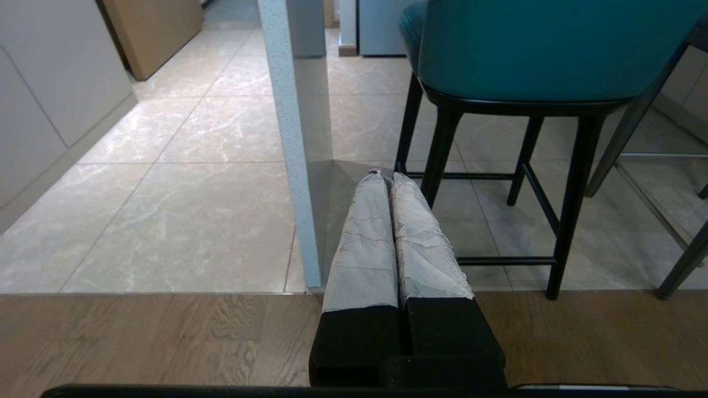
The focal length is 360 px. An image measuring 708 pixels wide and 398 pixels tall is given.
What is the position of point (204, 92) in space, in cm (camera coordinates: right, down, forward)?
(-83.0, -61.2, 198.8)

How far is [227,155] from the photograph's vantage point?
4.983 ft

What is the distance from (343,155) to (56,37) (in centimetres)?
121.3

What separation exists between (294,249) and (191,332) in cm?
36.2

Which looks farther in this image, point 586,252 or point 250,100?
point 250,100

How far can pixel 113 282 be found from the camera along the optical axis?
40.50 inches

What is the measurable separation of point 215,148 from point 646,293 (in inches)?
63.11

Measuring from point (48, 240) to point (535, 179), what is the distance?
1.54m

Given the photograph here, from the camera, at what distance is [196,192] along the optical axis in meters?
1.33

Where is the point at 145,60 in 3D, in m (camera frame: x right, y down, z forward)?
(-1.251, -0.855, 2.144)

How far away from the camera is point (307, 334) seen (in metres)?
0.91

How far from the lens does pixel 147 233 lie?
1170 millimetres

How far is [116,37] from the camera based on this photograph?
2017 millimetres

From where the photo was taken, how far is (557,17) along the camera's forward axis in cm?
48.7

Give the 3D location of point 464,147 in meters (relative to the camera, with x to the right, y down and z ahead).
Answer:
(0.478, -0.240, 1.554)

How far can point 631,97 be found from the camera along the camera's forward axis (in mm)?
606

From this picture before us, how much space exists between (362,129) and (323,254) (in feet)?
2.57

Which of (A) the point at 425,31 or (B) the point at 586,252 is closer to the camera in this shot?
(A) the point at 425,31

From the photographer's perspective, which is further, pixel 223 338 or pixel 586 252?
pixel 586 252

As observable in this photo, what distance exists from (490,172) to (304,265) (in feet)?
2.86

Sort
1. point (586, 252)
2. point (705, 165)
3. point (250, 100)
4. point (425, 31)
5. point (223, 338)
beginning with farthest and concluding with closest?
point (250, 100)
point (705, 165)
point (586, 252)
point (223, 338)
point (425, 31)

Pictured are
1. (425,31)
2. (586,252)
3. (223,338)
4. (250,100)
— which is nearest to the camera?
(425,31)

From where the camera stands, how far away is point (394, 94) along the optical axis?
1951 mm
